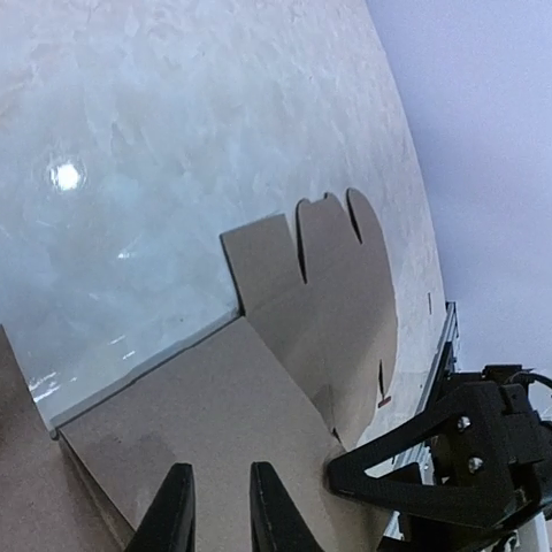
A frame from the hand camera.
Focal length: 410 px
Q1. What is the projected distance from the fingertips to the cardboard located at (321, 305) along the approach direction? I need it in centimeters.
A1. Close to 15.9 centimeters.

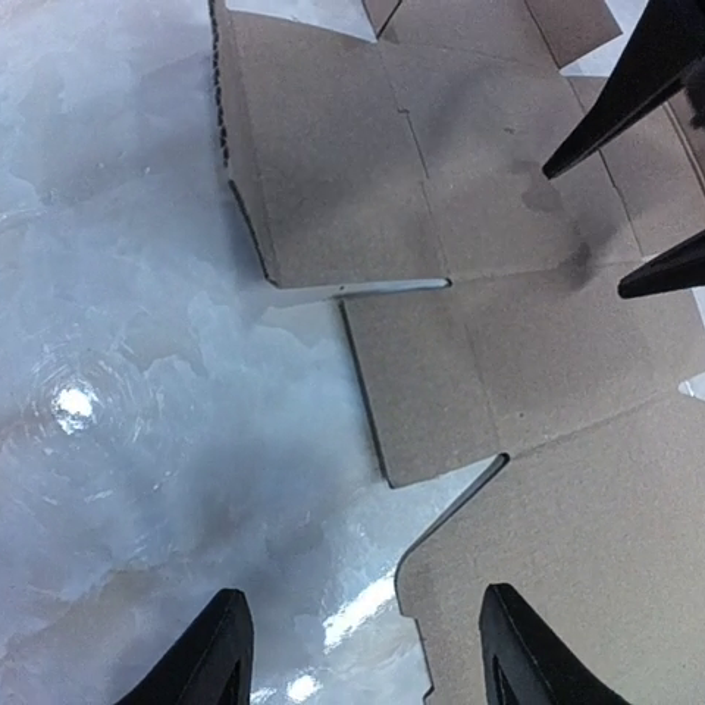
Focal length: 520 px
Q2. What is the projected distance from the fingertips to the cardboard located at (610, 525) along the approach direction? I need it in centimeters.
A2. Close to 6.5 centimeters.

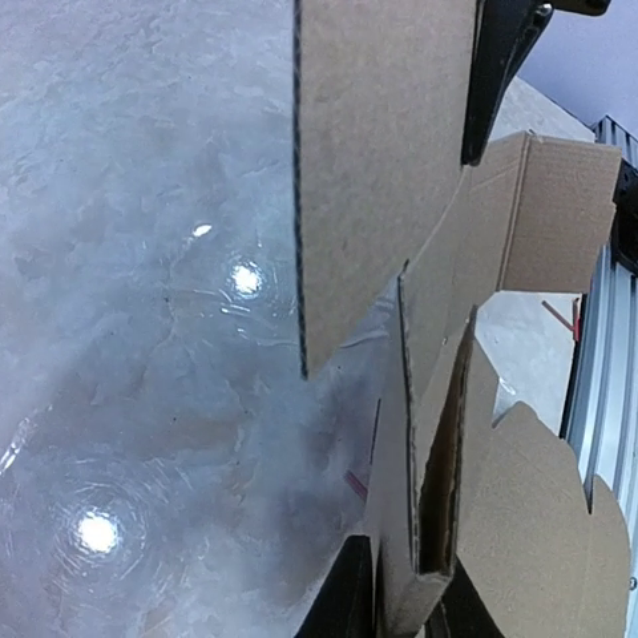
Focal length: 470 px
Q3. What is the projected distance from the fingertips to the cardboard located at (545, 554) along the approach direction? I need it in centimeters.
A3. Close to 10.2 centimeters.

